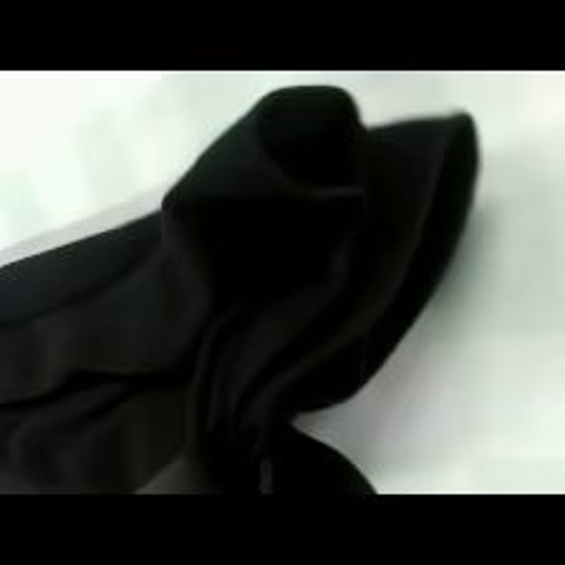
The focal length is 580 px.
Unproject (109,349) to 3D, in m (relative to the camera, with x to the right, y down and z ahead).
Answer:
(-0.060, 0.015, 0.256)

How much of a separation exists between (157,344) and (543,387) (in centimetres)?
14.2

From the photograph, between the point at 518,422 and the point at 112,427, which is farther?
the point at 112,427

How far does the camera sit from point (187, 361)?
23.3 centimetres

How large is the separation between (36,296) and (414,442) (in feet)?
0.613

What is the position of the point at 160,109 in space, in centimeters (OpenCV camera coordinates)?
(-3.4, -8.3, 23.5)

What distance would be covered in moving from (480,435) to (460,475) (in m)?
0.017

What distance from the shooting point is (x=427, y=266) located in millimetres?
177

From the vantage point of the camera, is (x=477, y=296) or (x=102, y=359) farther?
(x=102, y=359)

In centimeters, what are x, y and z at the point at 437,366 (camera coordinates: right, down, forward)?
(6.4, 1.8, 19.3)

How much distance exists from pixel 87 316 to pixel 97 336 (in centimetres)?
1.1

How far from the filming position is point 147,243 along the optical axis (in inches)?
9.58

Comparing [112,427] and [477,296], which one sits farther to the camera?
[112,427]

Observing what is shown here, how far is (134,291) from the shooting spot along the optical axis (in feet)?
0.814

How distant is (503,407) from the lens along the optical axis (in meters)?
0.183

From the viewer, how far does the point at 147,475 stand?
0.819 ft

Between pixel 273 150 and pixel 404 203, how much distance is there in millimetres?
45

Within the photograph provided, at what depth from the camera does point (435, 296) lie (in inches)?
7.32

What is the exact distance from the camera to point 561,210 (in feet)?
0.523

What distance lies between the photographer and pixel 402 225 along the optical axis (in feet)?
0.571

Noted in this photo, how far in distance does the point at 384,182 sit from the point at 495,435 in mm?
88
